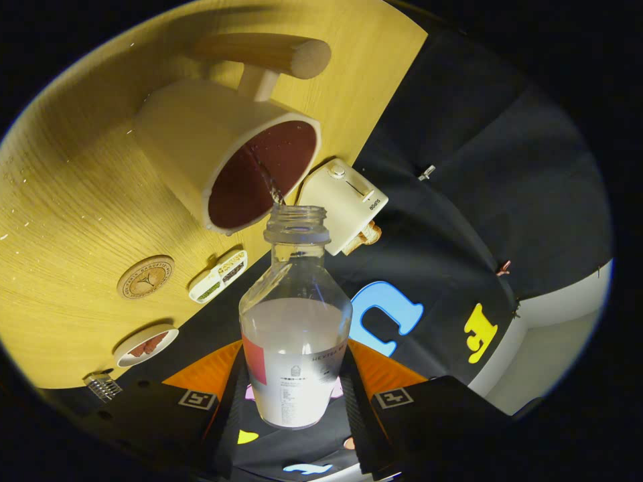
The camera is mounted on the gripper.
1. Estimate, in the real 3D scene, the distance from the bottle seen at column 295, row 321 to the point at column 202, row 377.
1: 0.041 meters
2: 0.059 meters
2: 0.059 meters
2. ok so the bottle seen at column 295, row 321 and the point at column 206, row 292, which one is further away from the camera in this shot
1: the bottle seen at column 295, row 321
2: the point at column 206, row 292
2: the point at column 206, row 292
3. What's the camera's distance to the point at column 407, row 376?
1: 0.055 meters
2: 0.122 meters
3: 0.082 meters
3: 0.082 meters
4. Measure the point at column 456, row 237 to the point at column 407, row 376, straight line.
1: 2.197 meters
2: 1.159 meters
2: 1.159 meters
5. Which is the far one, the point at column 173, row 383 or the point at column 456, row 237?
1: the point at column 456, row 237
2: the point at column 173, row 383
1: the point at column 456, row 237
6. So how far away from us is the point at column 202, row 377 in this picture?
1: 0.133 meters
2: 0.074 meters
2: 0.074 meters
7. How far into the scene is the point at column 434, row 146, counting from the camera?
1: 0.835 meters
2: 0.412 meters
3: 3.433 meters
4: 1.693 meters
1: 0.835 meters
8. Could you tell me how far apart the point at column 173, row 383 and the point at column 434, row 146 really are?
1: 1.138 meters
2: 2.392 meters
1: 1.138 meters
